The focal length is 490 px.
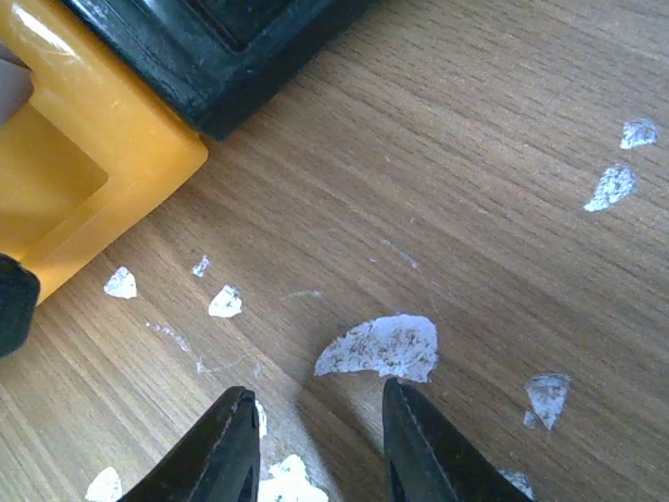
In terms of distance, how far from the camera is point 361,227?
0.350 ft

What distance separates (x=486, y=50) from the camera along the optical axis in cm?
10.1

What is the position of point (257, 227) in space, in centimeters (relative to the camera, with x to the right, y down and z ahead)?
(-1.8, -0.6, 11.7)

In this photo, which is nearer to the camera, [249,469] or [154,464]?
[249,469]

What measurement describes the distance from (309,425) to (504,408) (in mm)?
40

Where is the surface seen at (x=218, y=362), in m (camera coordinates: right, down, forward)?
(-0.028, 0.027, 0.116)

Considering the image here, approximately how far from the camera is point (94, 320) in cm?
13.3

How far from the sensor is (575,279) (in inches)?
3.54

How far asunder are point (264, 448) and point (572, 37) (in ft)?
0.347

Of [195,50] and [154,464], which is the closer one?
[195,50]

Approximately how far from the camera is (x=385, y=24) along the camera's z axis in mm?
110

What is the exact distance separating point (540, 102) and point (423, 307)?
46mm

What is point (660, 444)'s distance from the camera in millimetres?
82

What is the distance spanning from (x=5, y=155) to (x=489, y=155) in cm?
9.2

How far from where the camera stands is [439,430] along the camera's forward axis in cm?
7.3

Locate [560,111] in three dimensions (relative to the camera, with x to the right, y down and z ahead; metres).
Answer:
(0.043, -0.027, 0.094)

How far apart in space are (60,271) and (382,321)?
0.224 ft

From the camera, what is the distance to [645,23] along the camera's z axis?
0.297ft

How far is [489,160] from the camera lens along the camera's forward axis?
3.86 inches

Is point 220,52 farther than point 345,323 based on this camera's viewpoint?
No

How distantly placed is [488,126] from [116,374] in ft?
0.358
